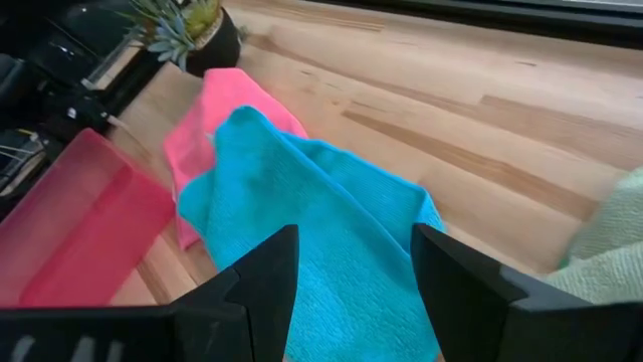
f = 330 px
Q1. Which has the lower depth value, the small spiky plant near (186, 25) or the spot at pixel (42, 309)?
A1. The spot at pixel (42, 309)

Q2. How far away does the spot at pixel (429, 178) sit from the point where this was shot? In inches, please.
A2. 10.6 in

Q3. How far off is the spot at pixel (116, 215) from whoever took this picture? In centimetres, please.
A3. 33.0 cm

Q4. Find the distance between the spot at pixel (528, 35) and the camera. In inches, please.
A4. 11.4 in

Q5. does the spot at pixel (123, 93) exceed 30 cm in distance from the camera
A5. Yes

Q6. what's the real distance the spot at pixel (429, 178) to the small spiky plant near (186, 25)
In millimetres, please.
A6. 359 mm

